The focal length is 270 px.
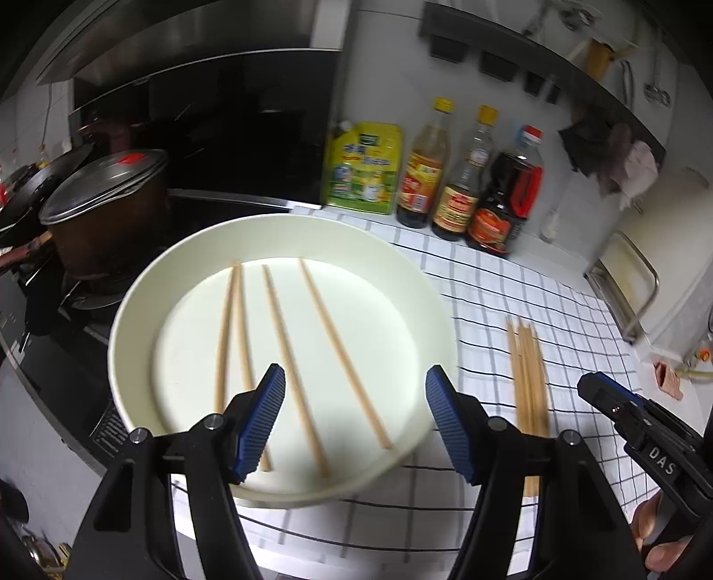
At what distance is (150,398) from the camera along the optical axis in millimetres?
173

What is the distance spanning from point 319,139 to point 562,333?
516mm

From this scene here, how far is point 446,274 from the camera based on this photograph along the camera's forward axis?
40.0cm

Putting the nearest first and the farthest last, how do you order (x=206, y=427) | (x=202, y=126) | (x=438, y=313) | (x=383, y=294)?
(x=206, y=427)
(x=438, y=313)
(x=383, y=294)
(x=202, y=126)

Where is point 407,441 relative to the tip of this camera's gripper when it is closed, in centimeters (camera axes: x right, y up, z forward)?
(3.5, -6.1, 3.4)

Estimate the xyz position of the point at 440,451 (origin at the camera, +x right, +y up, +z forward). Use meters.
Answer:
(0.077, -0.138, 0.213)

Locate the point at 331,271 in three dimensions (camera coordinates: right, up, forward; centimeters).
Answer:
(-2.9, 3.5, 32.6)

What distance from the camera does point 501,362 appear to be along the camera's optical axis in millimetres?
297

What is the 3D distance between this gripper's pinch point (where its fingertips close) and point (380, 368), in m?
0.12

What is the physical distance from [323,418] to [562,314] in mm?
437

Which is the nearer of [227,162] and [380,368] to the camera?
[380,368]

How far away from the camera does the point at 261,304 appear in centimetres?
27.4

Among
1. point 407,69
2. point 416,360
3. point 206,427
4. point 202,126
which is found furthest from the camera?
point 202,126

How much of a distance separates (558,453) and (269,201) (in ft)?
1.75

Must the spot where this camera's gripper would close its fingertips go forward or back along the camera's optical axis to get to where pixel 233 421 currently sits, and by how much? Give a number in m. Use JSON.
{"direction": "back", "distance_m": 0.056}

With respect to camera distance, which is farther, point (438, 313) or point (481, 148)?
point (481, 148)

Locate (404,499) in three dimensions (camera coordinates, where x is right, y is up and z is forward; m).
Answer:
(0.040, -0.162, 0.176)

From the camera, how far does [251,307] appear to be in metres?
0.27

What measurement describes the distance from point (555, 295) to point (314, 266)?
0.43 metres

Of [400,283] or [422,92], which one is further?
[422,92]

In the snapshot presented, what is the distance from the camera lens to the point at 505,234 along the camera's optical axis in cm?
41.7

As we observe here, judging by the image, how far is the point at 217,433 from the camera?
0.219 ft

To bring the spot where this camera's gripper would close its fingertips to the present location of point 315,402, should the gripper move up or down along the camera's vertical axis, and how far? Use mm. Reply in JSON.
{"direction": "down", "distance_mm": 49}

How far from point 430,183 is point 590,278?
0.49 metres

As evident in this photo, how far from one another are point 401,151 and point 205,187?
1.327ft

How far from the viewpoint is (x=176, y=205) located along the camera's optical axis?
460 millimetres

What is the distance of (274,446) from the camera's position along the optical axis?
179 mm
